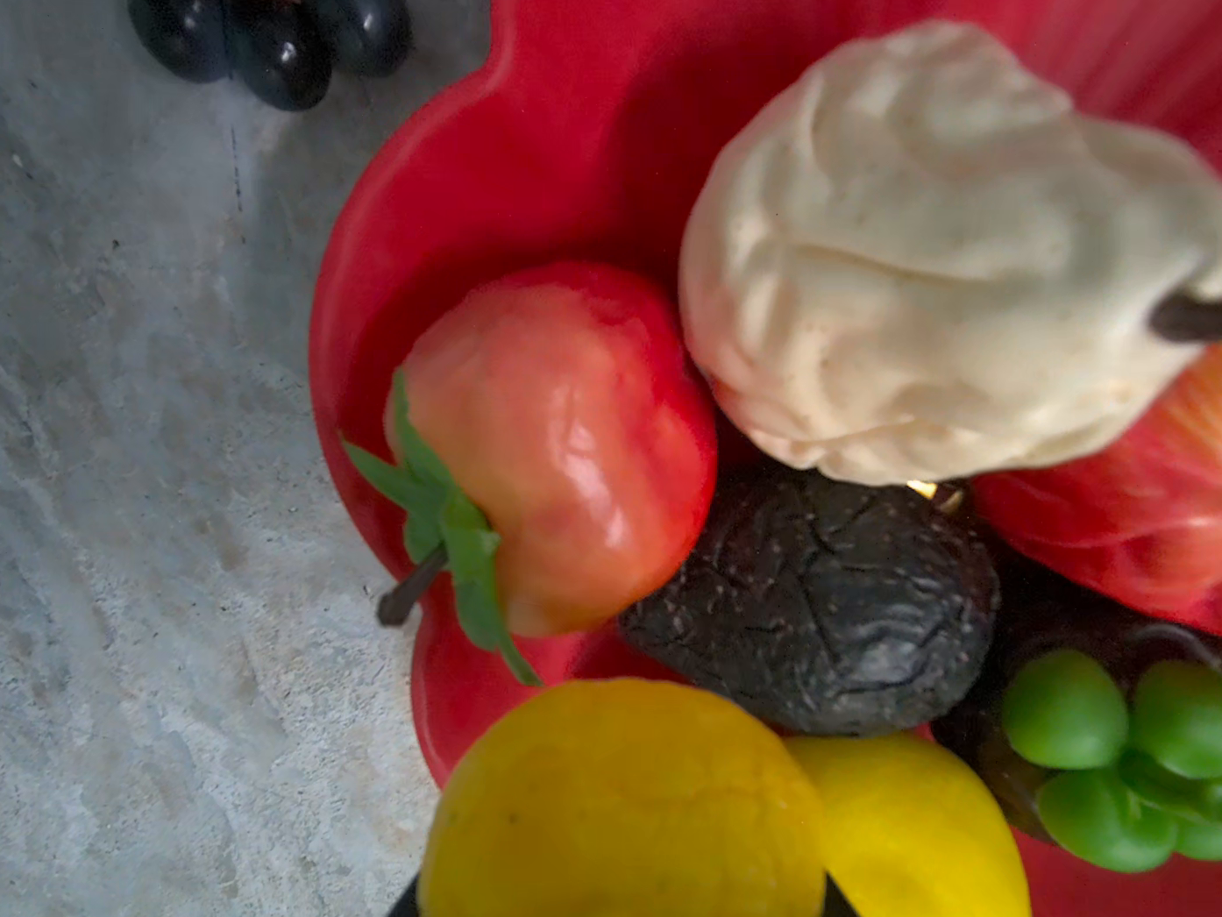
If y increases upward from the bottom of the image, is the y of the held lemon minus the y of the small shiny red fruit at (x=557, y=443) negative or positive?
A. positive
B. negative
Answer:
B
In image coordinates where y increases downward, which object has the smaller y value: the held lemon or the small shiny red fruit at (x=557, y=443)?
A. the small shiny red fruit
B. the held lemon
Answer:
A
